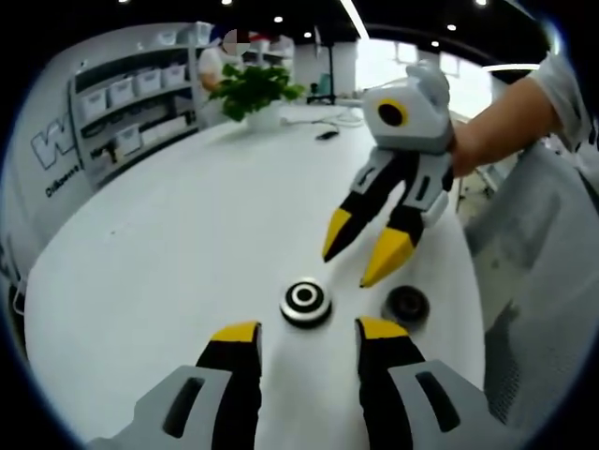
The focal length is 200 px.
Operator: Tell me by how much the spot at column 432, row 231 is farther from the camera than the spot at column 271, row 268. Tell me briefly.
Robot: by 4 centimetres
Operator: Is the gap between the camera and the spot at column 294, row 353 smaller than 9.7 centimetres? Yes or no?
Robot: no
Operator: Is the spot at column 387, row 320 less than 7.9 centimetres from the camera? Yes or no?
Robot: no
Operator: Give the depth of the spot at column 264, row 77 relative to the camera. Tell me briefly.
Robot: I'd say 53 centimetres.
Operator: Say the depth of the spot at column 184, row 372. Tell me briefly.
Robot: Maybe 5 centimetres.
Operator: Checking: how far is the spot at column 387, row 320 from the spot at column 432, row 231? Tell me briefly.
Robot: The distance is about 16 centimetres.
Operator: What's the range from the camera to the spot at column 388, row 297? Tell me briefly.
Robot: Roughly 15 centimetres.
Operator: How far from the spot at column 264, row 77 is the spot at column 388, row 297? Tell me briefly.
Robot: Estimated: 73 centimetres.
